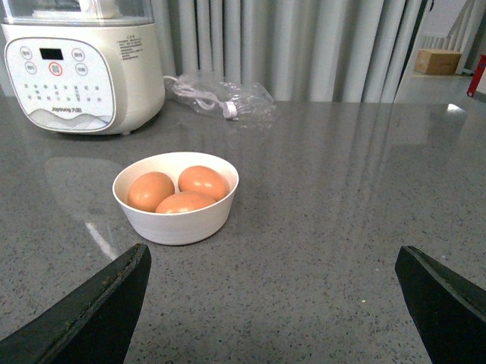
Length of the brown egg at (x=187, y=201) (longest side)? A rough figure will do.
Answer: 50 millimetres
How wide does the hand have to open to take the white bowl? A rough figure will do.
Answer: 105 millimetres
